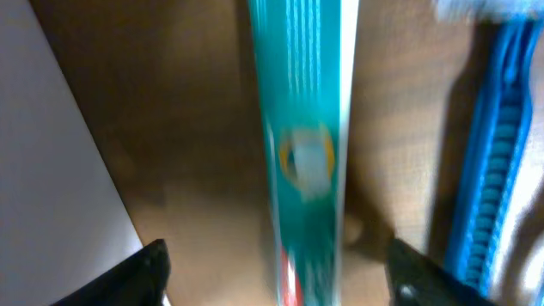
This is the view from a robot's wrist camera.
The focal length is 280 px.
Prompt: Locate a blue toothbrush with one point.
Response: x=492, y=162

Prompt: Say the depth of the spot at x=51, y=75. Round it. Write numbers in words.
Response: ten centimetres

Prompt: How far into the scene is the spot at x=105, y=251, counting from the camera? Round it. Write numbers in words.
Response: eleven centimetres

